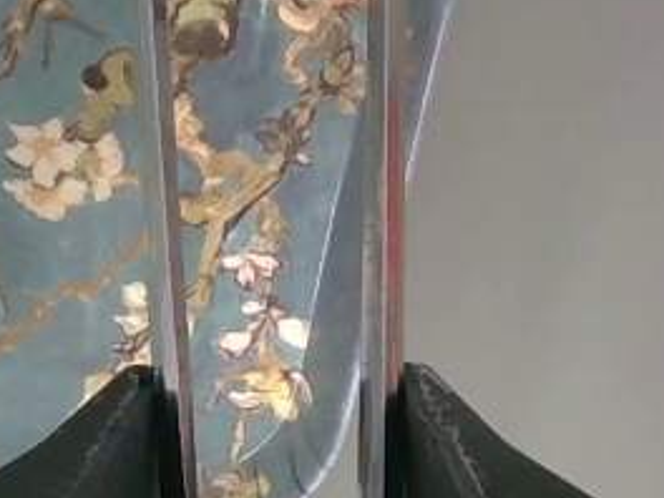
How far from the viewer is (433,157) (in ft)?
0.76

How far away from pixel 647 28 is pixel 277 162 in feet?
0.29

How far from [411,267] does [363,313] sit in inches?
0.64

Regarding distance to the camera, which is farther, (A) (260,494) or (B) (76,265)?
(A) (260,494)

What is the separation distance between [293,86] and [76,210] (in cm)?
5.6

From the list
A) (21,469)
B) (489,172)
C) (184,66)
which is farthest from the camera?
(489,172)

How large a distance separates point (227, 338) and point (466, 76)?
0.08 meters

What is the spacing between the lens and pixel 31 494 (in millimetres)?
93

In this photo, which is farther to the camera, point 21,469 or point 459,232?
point 459,232

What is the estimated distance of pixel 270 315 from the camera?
9.33 inches

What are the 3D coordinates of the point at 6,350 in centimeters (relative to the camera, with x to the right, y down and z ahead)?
(-7.9, 2.5, 23.2)

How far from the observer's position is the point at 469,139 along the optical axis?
0.757ft

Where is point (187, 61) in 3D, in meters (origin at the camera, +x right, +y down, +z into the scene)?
(-0.031, -0.040, 0.211)

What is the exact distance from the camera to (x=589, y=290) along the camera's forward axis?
25.0cm

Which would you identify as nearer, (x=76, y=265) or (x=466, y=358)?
(x=76, y=265)

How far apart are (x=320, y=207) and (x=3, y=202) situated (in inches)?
2.84

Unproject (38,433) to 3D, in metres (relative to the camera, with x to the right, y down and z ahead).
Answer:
(-0.074, 0.046, 0.242)

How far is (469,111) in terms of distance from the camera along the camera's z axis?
228mm

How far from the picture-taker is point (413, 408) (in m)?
0.13

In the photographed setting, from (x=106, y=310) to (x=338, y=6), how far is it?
0.09m

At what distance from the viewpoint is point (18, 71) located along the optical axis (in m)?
0.21

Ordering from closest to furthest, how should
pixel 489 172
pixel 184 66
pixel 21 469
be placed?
1. pixel 21 469
2. pixel 184 66
3. pixel 489 172

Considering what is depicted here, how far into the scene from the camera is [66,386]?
23.7cm
